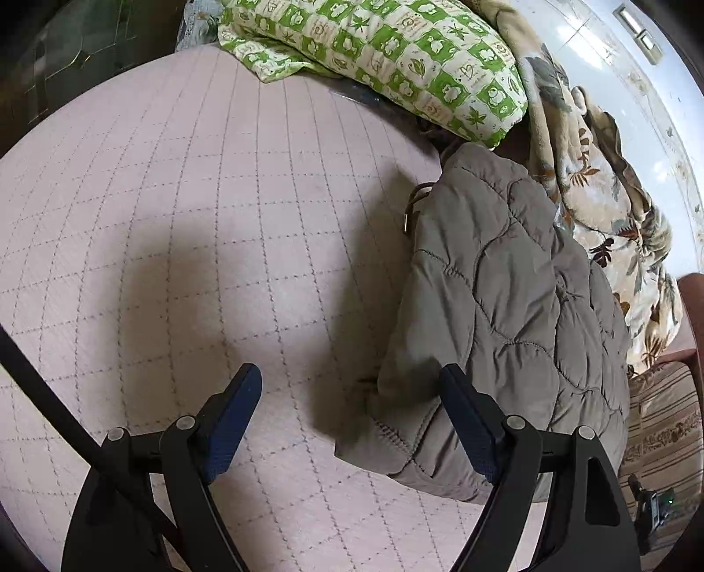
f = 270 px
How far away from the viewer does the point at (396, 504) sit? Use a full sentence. The camera is separated from the point at (396, 504) by 14.5 cm.
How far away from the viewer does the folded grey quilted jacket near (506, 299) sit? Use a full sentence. The camera is separated from the folded grey quilted jacket near (506, 299) by 14.9 cm.
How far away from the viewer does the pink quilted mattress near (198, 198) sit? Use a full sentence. The camera is separated from the pink quilted mattress near (198, 198) by 17.6 cm.
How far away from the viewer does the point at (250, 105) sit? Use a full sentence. The camera is separated from the point at (250, 105) by 24.5 cm.
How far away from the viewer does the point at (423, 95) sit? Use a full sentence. The camera is separated from the point at (423, 95) by 26.0 cm.
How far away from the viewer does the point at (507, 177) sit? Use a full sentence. The camera is separated from the point at (507, 177) by 18.6 cm.
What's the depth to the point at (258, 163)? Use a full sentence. In camera coordinates, the point at (258, 163) has a depth of 21.6 cm.
